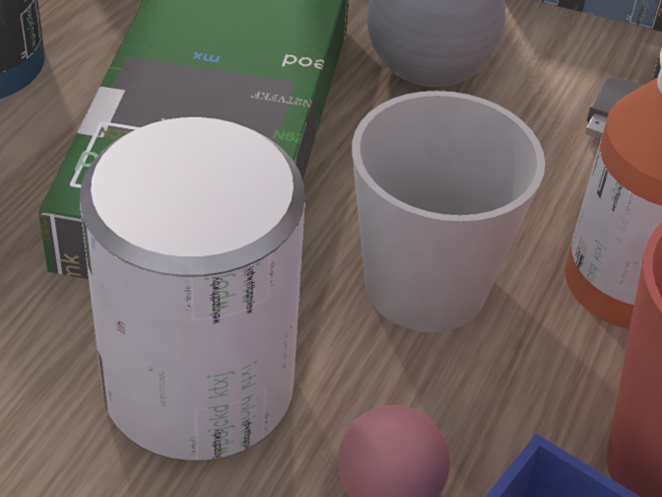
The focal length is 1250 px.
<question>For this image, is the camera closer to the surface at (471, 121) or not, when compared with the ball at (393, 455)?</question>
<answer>No</answer>
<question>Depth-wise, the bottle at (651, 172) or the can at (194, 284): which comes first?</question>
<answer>The can</answer>
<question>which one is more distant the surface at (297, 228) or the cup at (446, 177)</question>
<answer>The cup at (446, 177)</answer>
